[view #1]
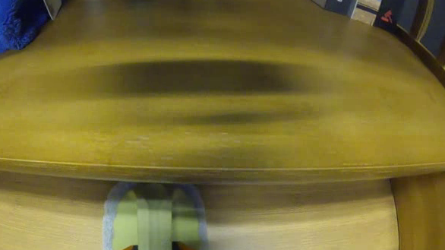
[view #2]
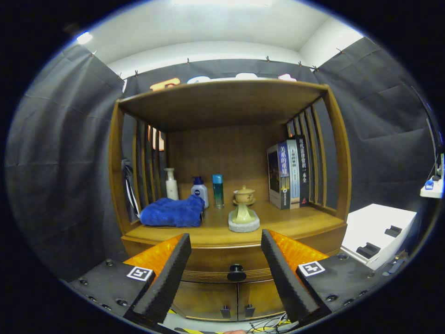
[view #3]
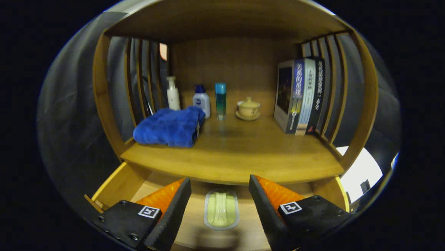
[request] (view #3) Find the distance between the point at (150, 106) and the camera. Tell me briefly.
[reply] Around 0.375 meters.
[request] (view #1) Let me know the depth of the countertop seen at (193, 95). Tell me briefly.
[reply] The depth is 0.103 meters.
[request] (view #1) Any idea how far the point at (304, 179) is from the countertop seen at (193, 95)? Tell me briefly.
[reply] About 0.058 meters apart.
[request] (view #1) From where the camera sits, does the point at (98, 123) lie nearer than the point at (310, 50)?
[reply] yes
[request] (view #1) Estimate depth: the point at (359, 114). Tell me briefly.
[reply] Its depth is about 0.112 meters.
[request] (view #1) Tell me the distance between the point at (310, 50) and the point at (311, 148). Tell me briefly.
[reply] They're about 0.086 meters apart.
